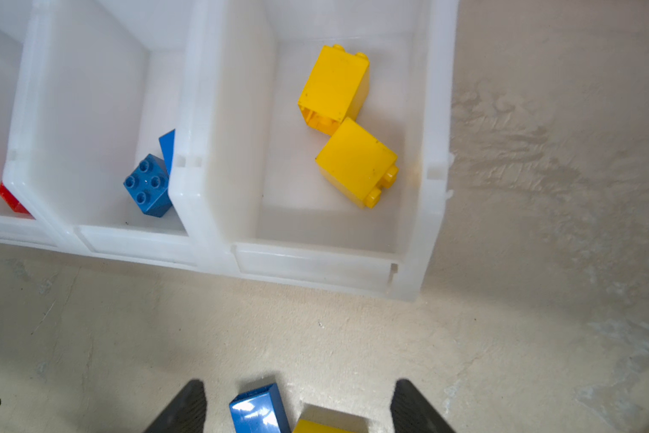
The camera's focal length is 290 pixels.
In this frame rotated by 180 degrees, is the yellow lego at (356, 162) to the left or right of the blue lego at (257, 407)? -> left
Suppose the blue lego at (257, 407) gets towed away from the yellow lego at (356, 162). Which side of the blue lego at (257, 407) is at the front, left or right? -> left
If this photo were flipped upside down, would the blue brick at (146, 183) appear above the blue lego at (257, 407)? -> no
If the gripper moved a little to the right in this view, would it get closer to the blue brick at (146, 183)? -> no
